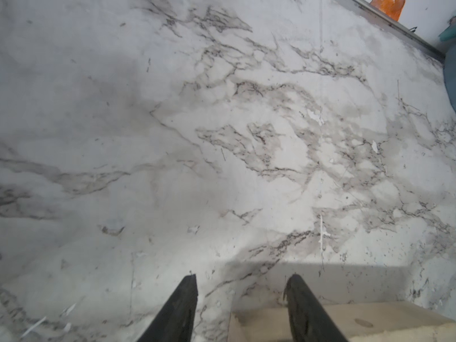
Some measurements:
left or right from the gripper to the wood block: right
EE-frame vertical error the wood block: down: 8 centimetres
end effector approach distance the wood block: 3 centimetres
